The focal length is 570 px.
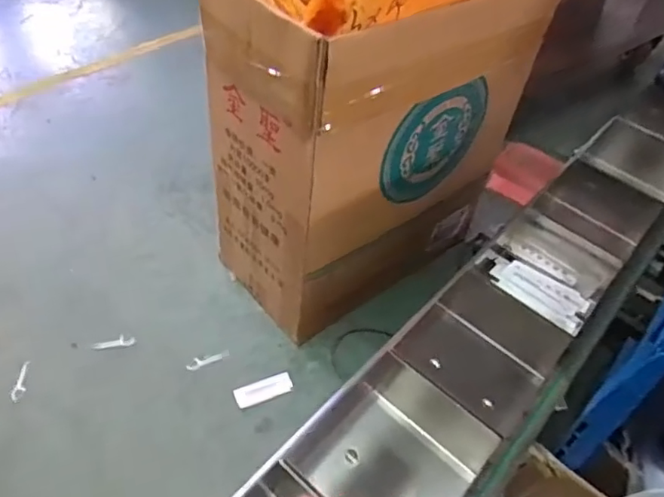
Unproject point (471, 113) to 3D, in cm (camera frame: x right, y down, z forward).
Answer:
(22.1, -21.5, 91.0)

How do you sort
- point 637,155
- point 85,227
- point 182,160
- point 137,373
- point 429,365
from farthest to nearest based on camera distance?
point 182,160, point 85,227, point 637,155, point 137,373, point 429,365

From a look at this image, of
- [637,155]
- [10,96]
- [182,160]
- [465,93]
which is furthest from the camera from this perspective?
[10,96]

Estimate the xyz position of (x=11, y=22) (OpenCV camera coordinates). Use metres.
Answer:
(-1.067, -0.751, 1.834)

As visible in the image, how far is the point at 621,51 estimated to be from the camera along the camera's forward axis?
209.7 cm

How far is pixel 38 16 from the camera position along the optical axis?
6.198 feet

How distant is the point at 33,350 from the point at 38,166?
20.21 inches

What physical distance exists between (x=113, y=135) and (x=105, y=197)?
0.827 ft

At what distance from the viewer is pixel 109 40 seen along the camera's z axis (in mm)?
1833

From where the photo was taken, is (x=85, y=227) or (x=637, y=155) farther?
(x=85, y=227)

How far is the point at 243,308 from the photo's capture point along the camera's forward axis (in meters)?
1.068

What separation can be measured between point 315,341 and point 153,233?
0.415m

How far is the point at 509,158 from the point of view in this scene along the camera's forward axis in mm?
1577

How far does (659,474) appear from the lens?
2.380ft

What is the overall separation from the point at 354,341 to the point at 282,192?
331 mm

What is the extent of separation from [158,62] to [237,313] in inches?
38.26

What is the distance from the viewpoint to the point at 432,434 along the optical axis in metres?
0.615

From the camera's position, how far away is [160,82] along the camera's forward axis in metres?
1.597

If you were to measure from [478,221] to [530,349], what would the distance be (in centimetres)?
77.2

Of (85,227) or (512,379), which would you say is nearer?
(512,379)

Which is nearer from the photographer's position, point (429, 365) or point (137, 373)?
point (429, 365)

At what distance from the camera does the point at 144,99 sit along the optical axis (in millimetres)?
1534

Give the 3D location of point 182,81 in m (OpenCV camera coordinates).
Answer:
(-0.428, -0.478, 1.605)
